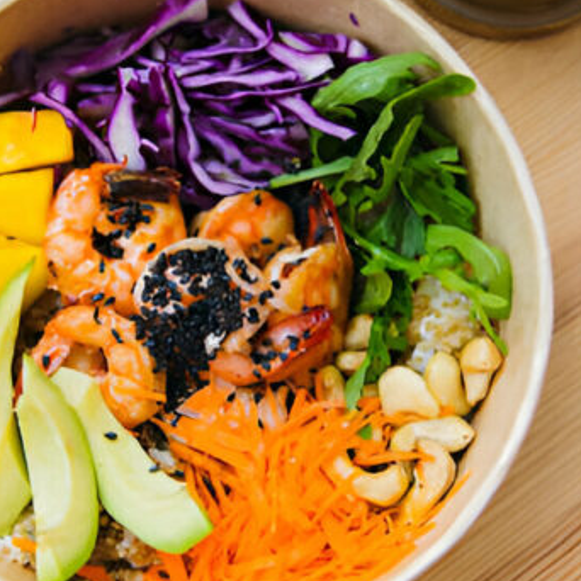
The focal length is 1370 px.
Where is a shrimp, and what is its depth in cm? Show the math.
Location: (298, 303)
Edges: (260, 381), (337, 211)
Span in the image = √((337 - 260)² + (381 - 211)²) = 187 px
True span ≈ 4.7 cm
Distance = focal length × true span / span in the image = 1370 × 4.7 / 187 = 34.4 cm
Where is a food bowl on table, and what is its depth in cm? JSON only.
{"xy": [135, 4], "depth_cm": 36.5}
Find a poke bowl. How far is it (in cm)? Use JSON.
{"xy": [169, 340], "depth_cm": 34.5}
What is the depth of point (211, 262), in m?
0.346
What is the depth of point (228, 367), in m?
0.348
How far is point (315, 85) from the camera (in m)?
0.364
